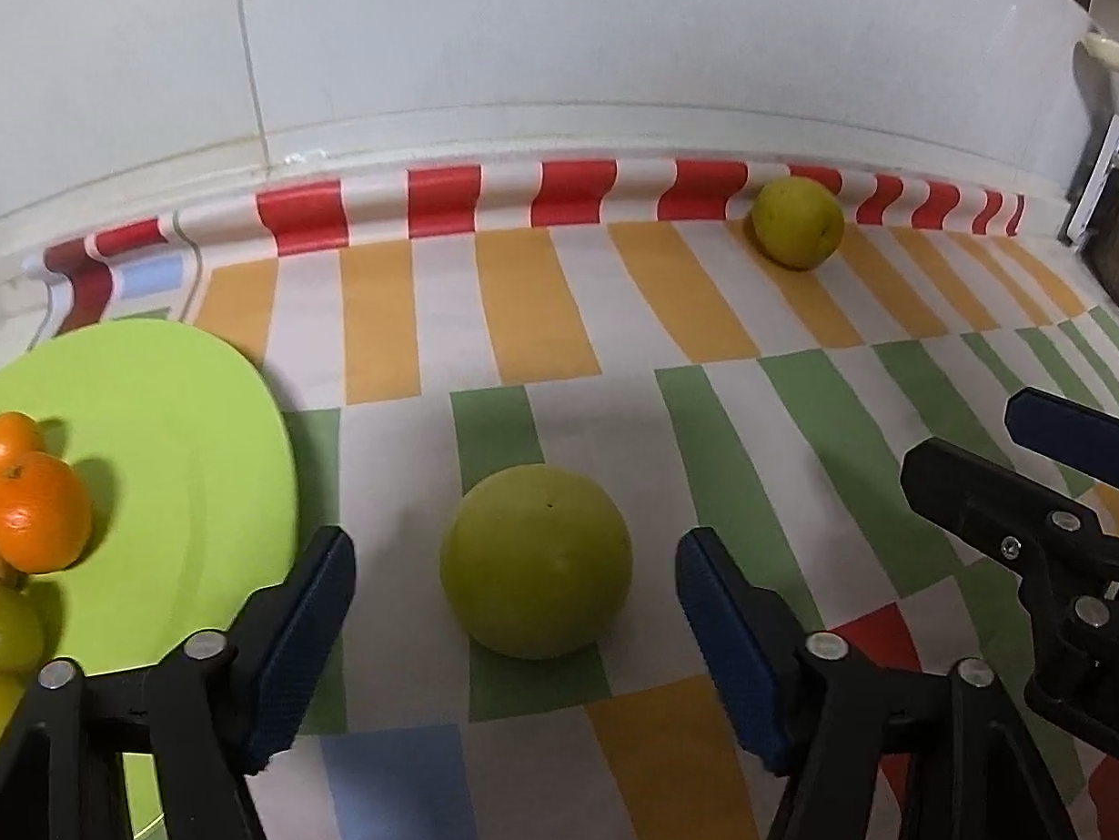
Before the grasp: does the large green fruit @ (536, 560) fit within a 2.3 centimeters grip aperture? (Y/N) N
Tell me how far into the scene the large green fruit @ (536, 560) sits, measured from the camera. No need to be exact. It's 12 centimeters away.
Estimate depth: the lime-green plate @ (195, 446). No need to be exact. Roughly 17 centimeters.
